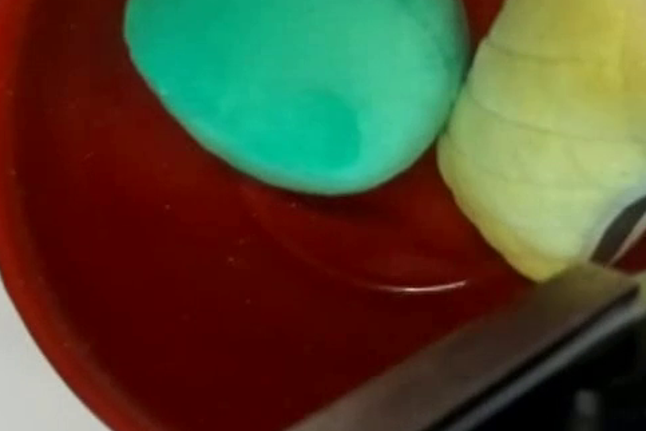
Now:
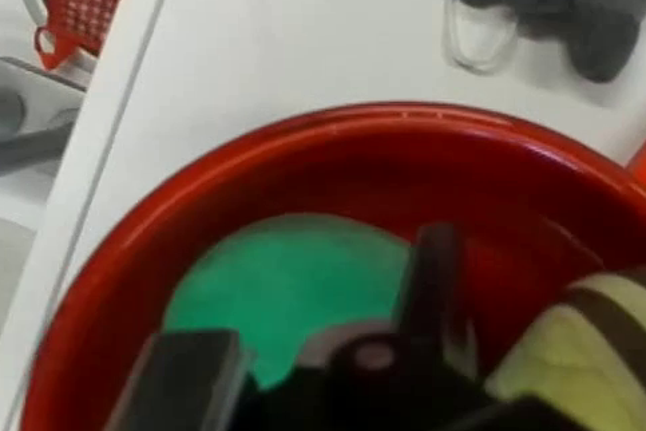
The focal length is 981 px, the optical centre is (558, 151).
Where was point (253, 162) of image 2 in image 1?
out of view
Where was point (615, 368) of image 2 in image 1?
out of view
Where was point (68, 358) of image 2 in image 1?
out of view
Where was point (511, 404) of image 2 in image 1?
on the gripper
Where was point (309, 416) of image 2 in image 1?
on the gripper
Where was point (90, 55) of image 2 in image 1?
out of view
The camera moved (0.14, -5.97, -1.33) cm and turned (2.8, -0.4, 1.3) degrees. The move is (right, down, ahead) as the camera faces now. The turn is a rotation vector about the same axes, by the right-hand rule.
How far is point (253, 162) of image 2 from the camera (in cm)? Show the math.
Same point in image 1: out of view, so can't triangulate
Depth ≈ 19.7 cm
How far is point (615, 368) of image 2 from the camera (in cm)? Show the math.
Same point in image 1: out of view, so can't triangulate
Depth ≈ 17.7 cm
